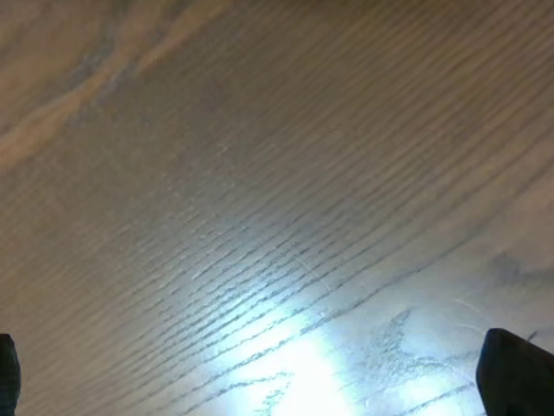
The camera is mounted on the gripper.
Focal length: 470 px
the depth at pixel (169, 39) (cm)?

Around 22.5 cm

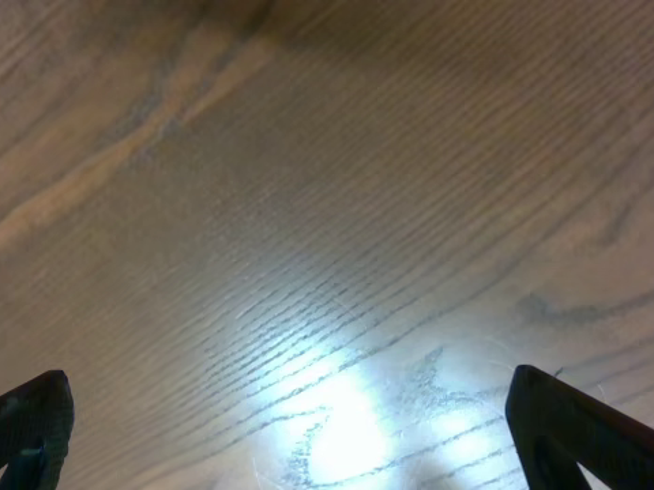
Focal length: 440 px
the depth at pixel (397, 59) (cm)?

Around 22.5 cm

